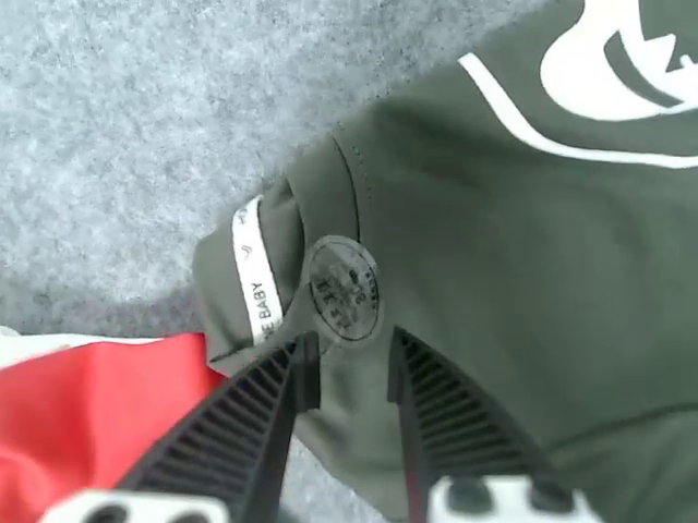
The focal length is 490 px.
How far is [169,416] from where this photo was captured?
150mm

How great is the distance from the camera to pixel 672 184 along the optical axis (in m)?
0.152

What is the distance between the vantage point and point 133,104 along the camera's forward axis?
18.3cm

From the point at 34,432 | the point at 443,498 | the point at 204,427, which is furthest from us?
the point at 34,432

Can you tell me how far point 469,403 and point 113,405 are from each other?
0.117m

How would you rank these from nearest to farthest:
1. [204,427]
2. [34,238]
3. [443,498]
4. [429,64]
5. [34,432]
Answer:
[443,498] → [204,427] → [34,432] → [429,64] → [34,238]

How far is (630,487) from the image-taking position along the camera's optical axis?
0.520 feet

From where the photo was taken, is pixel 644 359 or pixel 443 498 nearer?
pixel 443 498

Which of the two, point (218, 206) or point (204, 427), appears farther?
point (218, 206)

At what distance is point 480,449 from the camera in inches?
3.42

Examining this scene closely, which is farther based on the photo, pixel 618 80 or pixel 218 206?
pixel 218 206

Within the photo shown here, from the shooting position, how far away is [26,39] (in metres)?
0.186

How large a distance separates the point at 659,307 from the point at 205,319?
146 mm

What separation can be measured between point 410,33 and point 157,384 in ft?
0.466

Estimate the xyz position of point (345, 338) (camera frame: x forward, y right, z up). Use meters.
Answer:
(0.162, -0.001, -0.025)

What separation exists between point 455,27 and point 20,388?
7.09 inches

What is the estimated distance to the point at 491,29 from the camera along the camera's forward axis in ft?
0.539

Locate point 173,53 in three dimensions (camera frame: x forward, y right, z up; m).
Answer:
(0.180, -0.063, 0.076)

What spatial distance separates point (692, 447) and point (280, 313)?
137 millimetres

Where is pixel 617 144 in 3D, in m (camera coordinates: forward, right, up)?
(0.153, 0.083, 0.037)

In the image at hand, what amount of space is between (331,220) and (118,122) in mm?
92

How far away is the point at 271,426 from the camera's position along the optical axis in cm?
9.7

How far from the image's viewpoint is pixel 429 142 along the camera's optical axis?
0.159 meters
